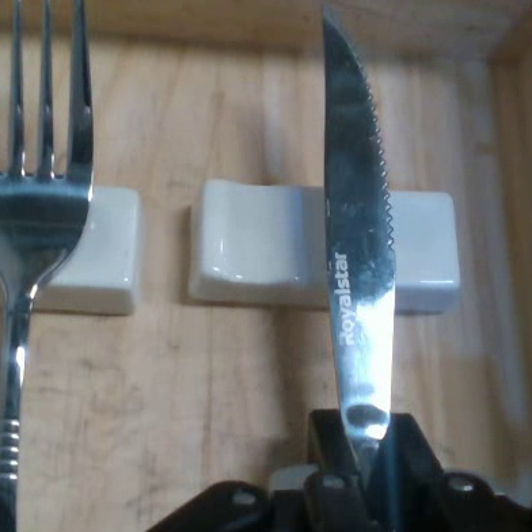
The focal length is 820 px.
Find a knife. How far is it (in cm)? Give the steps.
Pixel: (360, 257)
Opposite edges: (326, 245), (391, 242)
Apparent size = √((391 - 326)² + (245 - 242)²) = 65 px
True size ≈ 1.5 cm
Distance from the camera = focal length · true size / apparent size = 820 · 1.5 / 65 = 18.9 cm
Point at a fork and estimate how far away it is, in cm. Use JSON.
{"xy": [26, 217], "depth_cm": 21.7}
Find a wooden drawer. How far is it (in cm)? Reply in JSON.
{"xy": [152, 406], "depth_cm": 22.4}
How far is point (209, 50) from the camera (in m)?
0.267
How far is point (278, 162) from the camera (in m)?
0.255
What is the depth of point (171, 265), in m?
0.239
